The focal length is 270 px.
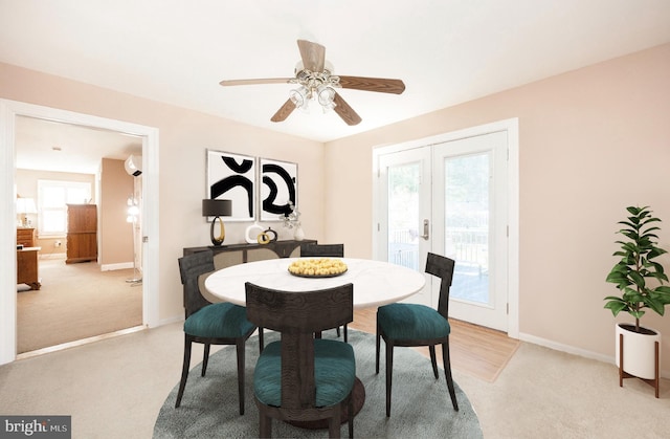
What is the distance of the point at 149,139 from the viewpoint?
3029 millimetres

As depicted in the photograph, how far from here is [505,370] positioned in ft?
7.12

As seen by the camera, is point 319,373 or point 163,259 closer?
point 319,373

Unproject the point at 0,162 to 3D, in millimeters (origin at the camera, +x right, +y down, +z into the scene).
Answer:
(-2771, -468, 2266)

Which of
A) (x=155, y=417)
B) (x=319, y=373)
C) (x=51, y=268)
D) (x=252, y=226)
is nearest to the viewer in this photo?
(x=319, y=373)

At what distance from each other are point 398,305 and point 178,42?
2541 millimetres

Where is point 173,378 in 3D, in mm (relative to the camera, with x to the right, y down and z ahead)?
(-1204, 1184, 2035)

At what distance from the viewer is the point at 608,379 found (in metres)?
2.03

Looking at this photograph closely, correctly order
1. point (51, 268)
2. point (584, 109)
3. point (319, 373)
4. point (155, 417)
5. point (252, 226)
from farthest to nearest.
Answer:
1. point (51, 268)
2. point (252, 226)
3. point (584, 109)
4. point (155, 417)
5. point (319, 373)

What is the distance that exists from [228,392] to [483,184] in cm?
304

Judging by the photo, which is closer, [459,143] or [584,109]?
[584,109]

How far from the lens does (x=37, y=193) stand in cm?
758

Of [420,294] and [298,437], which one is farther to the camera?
[420,294]

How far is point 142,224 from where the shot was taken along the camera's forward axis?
10.1ft

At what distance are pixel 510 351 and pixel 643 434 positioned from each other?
3.21ft

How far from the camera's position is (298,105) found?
6.00 ft

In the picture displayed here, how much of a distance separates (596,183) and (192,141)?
416 centimetres

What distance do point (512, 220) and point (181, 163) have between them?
373 cm

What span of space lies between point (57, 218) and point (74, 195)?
0.79m

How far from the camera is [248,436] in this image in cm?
149

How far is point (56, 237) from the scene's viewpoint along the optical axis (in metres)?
7.94

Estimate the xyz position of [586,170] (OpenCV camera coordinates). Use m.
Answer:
(2.20, -0.43, 2.39)

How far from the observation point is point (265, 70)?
7.98 ft
